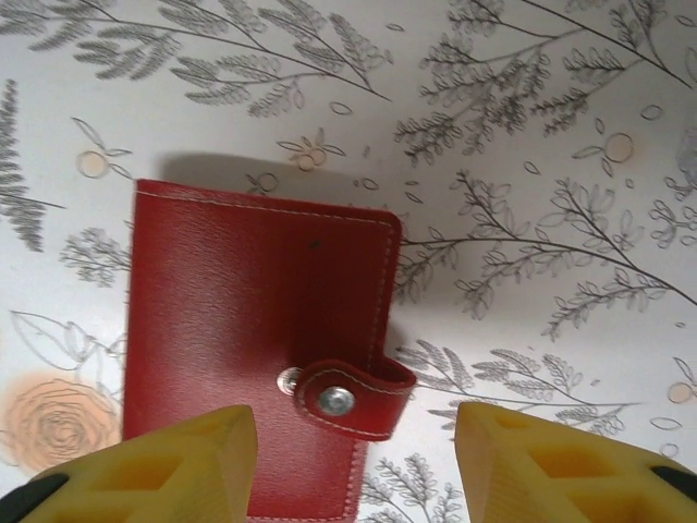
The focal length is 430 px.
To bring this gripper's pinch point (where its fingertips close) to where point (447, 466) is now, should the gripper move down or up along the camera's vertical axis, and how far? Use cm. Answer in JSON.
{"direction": "down", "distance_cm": 3.8}

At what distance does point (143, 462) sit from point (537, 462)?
0.065 metres

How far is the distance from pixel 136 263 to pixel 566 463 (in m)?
0.113

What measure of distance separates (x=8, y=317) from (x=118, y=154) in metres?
0.064

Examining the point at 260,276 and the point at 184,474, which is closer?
the point at 184,474

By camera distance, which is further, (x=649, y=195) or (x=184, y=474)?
(x=649, y=195)

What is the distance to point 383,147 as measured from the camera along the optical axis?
12.8 cm

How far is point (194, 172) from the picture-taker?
12.7 centimetres

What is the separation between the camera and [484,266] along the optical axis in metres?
0.136

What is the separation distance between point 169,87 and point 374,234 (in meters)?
0.073

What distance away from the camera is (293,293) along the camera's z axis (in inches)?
4.64

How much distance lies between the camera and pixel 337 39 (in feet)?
0.397

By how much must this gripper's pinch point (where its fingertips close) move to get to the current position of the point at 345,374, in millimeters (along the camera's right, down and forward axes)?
(-3, -6, 19)

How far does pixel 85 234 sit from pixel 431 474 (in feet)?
0.461

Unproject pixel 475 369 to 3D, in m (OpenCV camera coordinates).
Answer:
(0.042, 0.037, 0.143)

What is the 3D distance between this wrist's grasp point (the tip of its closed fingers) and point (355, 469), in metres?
0.049

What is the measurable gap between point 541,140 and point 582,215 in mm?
27

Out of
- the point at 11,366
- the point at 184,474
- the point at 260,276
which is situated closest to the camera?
the point at 184,474

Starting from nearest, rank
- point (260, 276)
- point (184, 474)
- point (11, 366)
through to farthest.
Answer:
point (184, 474) → point (260, 276) → point (11, 366)

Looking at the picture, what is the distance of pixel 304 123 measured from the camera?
125 mm

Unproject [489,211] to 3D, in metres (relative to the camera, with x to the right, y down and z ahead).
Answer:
(0.043, -0.015, 0.133)

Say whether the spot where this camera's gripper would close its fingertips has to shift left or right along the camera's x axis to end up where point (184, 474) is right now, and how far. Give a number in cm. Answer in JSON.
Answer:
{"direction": "left", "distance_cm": 2.6}

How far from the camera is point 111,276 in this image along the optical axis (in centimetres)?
13.2

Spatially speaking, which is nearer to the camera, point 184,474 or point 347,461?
point 184,474

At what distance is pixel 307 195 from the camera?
13.0 cm

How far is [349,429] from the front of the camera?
119 mm

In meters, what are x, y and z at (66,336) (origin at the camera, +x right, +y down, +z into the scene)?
(-0.092, 0.024, 0.136)
